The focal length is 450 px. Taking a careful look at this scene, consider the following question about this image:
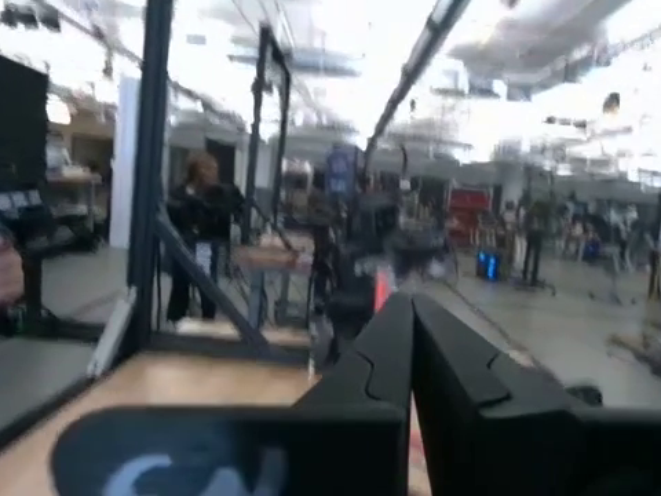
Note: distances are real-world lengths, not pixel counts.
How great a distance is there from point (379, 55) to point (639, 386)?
11.011ft

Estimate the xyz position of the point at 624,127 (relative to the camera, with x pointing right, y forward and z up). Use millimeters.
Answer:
(3027, 4301, 1241)

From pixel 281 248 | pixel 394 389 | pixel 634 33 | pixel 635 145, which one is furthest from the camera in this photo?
pixel 635 145

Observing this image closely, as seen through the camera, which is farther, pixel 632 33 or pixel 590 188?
pixel 590 188

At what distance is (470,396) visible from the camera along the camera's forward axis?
60mm

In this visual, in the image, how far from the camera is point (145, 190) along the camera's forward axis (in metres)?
0.774

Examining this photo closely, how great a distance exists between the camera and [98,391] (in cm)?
63.5

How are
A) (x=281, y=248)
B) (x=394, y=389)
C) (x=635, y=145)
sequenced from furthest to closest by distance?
(x=635, y=145)
(x=281, y=248)
(x=394, y=389)

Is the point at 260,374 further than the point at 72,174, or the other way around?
the point at 72,174

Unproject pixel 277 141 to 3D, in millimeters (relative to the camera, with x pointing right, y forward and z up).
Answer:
(-416, 3588, 856)

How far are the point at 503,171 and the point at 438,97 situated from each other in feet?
3.314

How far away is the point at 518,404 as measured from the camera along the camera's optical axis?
5.6 cm

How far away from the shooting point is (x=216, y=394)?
2.150 ft

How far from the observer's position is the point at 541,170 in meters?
4.445

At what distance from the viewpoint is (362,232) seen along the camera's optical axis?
0.690 meters

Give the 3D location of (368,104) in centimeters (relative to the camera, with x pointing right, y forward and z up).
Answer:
(36.8, 419.6, 137.2)

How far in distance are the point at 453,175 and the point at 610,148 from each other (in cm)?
167.4

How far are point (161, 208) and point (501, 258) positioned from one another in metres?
4.281

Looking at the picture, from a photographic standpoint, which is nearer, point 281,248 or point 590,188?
point 281,248

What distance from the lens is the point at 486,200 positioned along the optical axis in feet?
14.682

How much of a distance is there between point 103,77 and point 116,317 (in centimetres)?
393.9

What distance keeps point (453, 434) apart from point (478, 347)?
0.59 inches

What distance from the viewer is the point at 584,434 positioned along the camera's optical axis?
0.034 m
